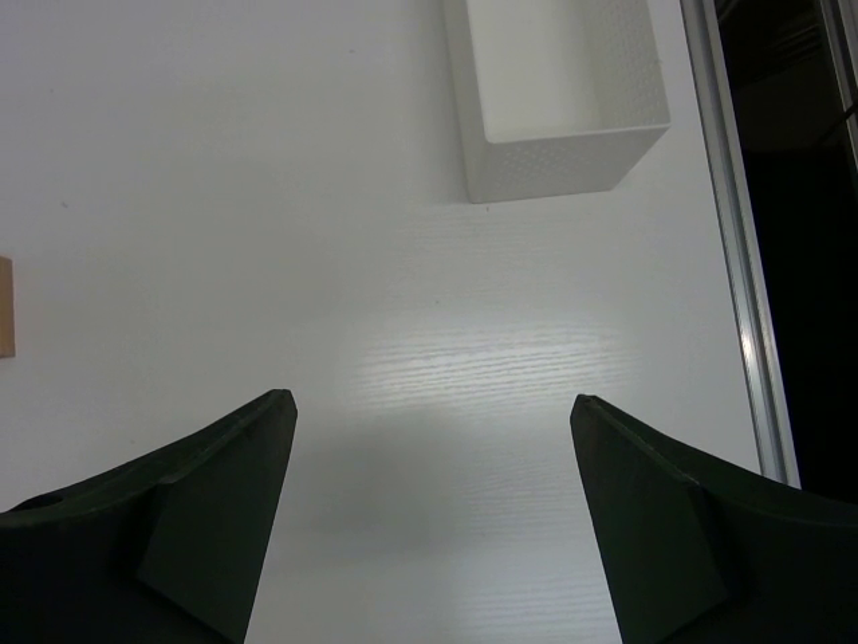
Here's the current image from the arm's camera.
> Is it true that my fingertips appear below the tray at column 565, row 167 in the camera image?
Yes.
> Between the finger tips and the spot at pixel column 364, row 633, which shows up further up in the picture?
In the picture, the finger tips appear further up.
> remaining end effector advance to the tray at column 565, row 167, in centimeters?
24.3 cm more.
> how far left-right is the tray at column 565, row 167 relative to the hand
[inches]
3.7 in right, roughly.
